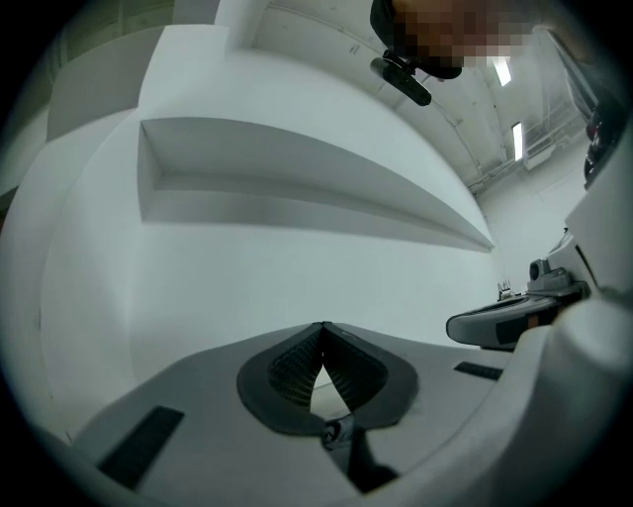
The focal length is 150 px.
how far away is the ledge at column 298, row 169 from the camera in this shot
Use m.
0.359m.
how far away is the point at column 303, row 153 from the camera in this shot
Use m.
0.312m.
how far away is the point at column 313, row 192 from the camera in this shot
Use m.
0.429m.
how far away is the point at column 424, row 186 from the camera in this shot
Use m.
0.480m.
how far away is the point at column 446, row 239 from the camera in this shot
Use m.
0.830m.
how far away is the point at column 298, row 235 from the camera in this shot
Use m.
0.364m.
